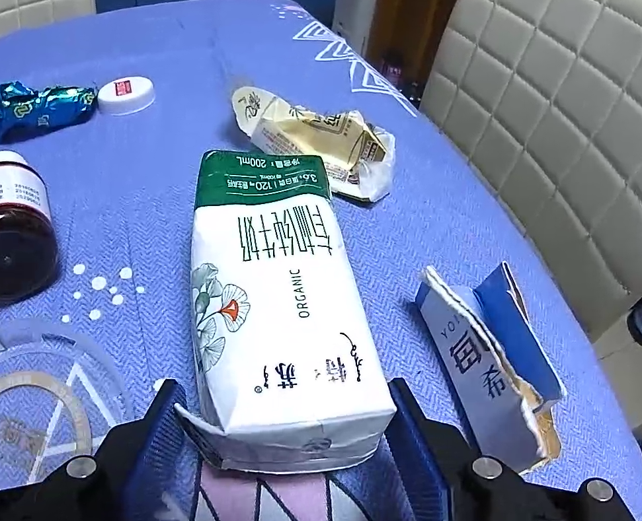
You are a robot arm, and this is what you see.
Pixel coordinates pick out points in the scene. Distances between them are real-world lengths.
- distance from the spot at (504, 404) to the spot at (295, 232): 9 cm
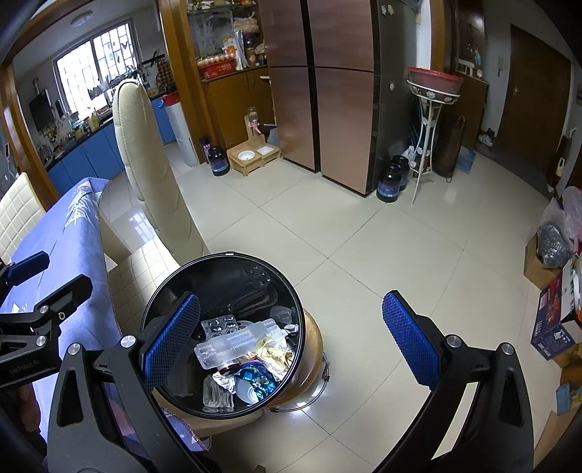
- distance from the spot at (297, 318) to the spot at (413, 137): 164 cm
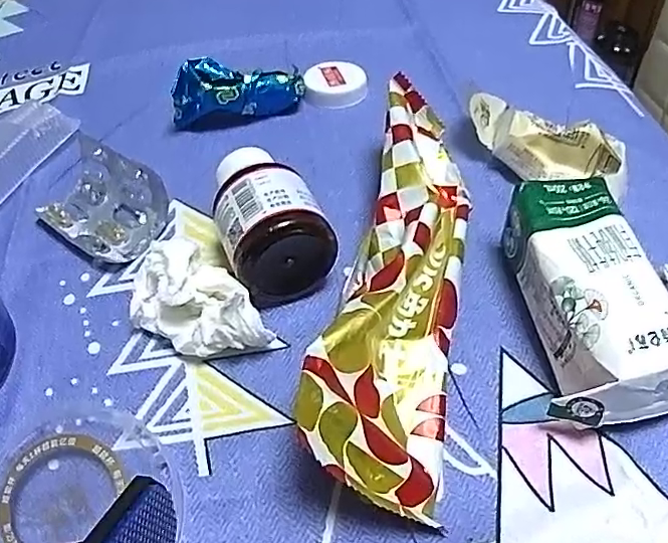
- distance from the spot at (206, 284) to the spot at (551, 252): 14 cm
